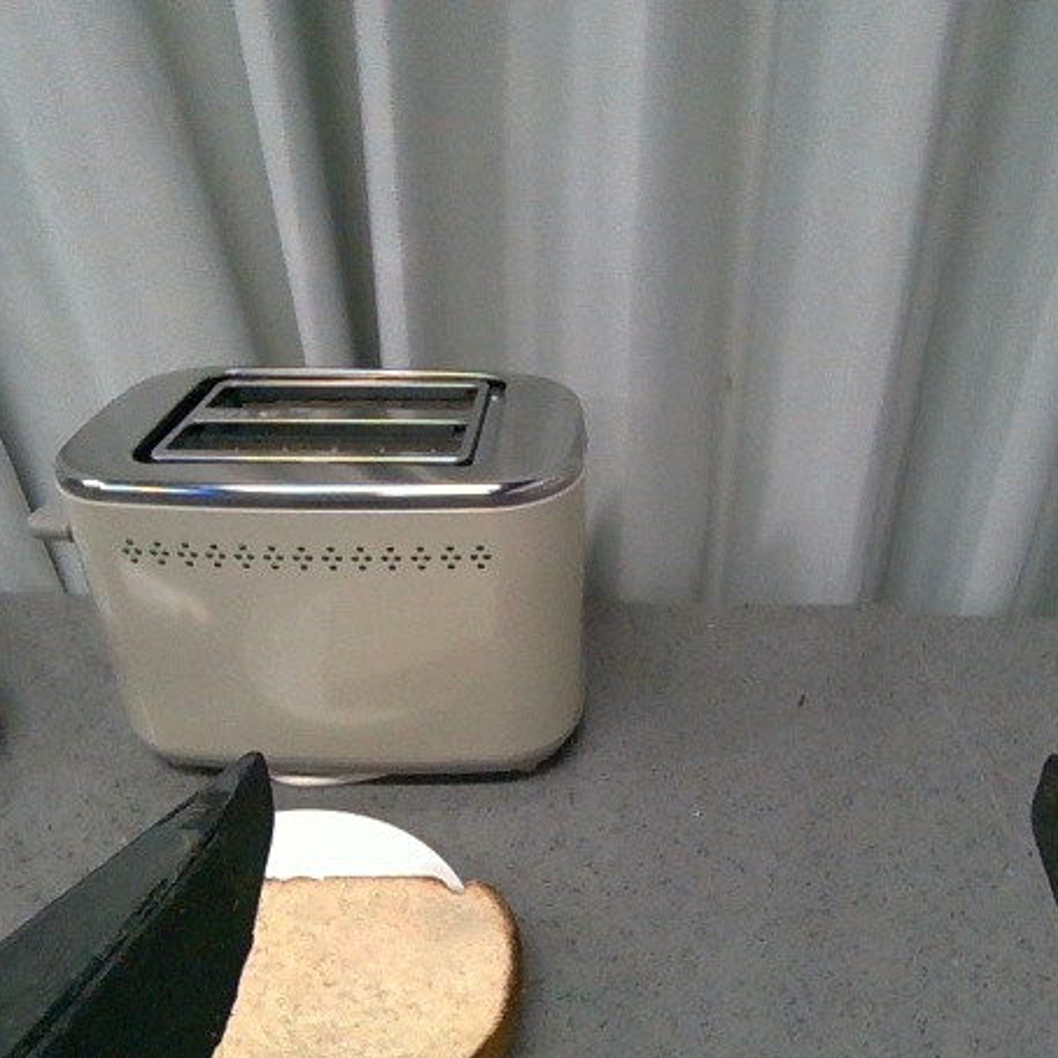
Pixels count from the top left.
Query: I'd like to know the width of the toaster @ (332, 558).
Result: The toaster @ (332, 558): about 9.3 inches.
Query: dist the toaster @ (332, 558) to the bread @ (378, 991)?
Result: Approximately 7.2 inches.
Query: Camera-to-bread @ (378, 991) range?
Result: Its depth is about 14.4 inches.
